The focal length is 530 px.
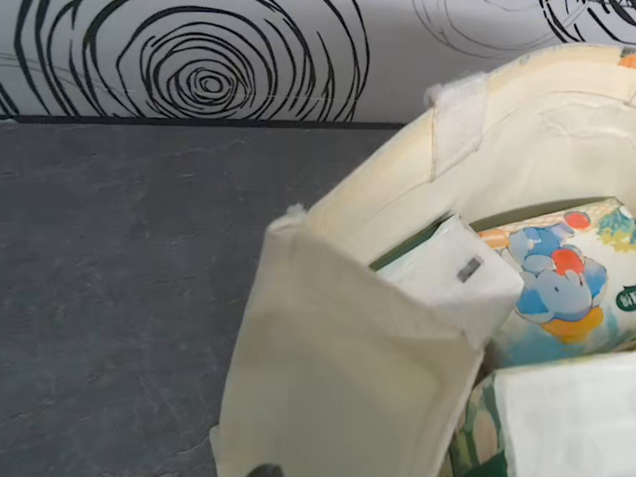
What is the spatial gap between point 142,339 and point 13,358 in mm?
74

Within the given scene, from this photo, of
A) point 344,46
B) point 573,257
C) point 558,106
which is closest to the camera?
point 558,106

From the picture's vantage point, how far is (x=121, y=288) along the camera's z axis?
48.3cm

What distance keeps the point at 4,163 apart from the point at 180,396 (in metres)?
0.235

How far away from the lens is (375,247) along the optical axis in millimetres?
229

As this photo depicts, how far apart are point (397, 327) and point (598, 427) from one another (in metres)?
0.085

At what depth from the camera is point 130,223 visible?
508 millimetres

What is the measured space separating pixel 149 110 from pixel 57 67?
0.077 metres

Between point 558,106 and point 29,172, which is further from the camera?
point 29,172

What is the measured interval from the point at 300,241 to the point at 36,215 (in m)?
0.397

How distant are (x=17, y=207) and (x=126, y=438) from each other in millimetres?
195

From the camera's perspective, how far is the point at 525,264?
306mm

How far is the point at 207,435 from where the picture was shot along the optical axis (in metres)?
0.435

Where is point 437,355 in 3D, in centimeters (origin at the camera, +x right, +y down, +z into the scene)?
(3.5, 3.2, 15.7)

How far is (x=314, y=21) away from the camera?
520mm

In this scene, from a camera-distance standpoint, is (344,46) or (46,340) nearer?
(46,340)

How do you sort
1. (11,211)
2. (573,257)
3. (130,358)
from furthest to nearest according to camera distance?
(11,211)
(130,358)
(573,257)

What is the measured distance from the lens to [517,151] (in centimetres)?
29.8

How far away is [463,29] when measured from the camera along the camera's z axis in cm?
53.4

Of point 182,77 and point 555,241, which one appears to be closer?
point 555,241

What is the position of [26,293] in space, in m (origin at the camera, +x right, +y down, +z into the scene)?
(-0.196, 0.033, 0.475)

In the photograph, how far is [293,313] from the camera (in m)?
0.170

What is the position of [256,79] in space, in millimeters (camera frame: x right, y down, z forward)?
(-56, -151, 570)
